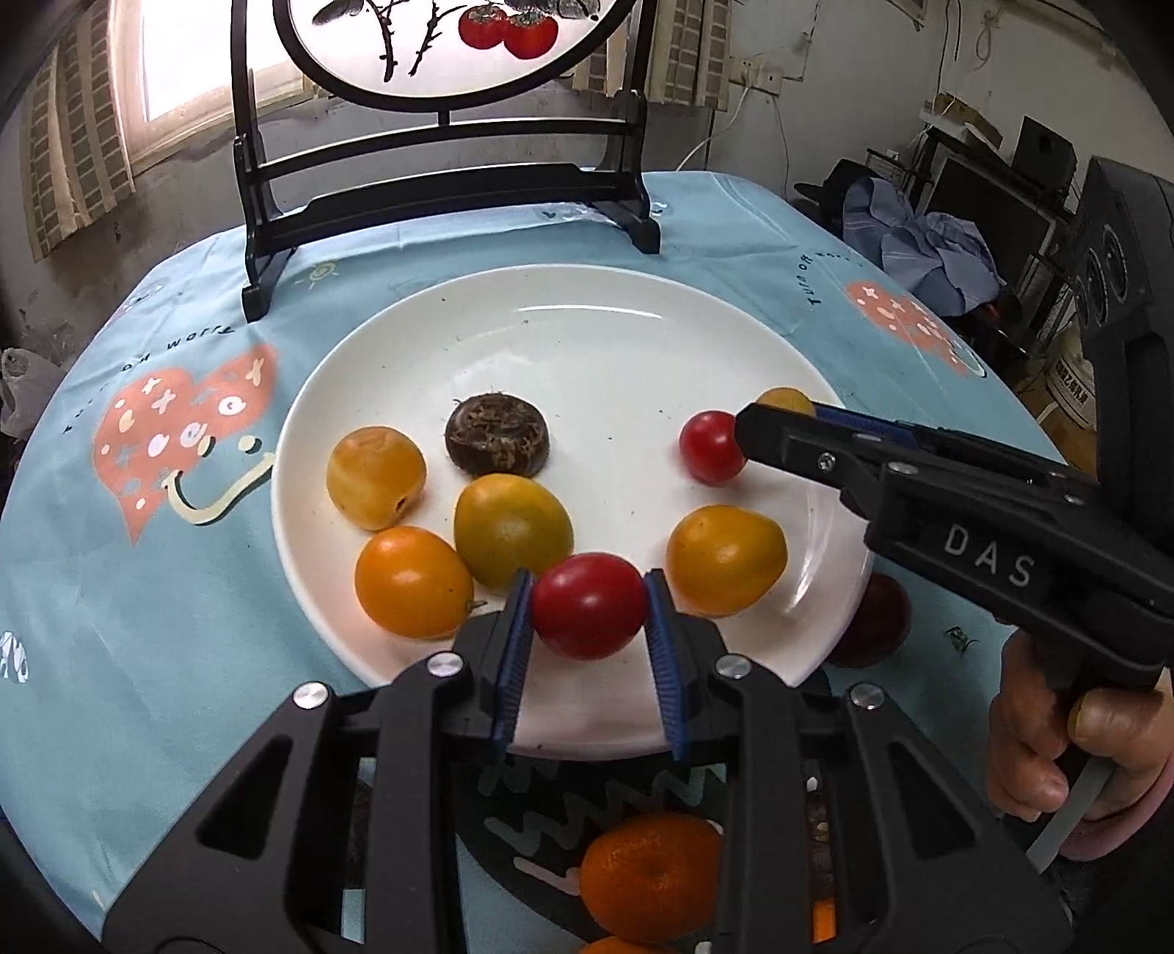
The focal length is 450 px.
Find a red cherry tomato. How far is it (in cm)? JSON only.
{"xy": [587, 621], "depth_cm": 10.1}
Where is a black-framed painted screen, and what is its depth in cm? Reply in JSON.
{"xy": [439, 183], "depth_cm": 32.4}
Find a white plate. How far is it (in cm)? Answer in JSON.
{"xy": [587, 344], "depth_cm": 25.2}
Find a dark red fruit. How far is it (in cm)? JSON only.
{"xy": [880, 616], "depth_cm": 13.2}
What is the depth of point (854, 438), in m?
0.10
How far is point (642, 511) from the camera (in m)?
0.18
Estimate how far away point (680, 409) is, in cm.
22.5
